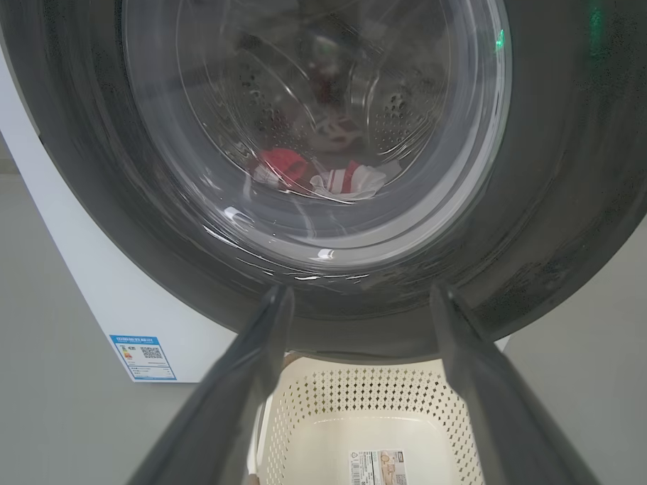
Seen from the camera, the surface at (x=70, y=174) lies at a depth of 36 cm.
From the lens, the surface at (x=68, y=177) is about 36 cm away.
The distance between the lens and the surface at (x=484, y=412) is 7 cm.
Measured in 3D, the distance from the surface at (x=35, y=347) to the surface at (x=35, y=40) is 64 cm.
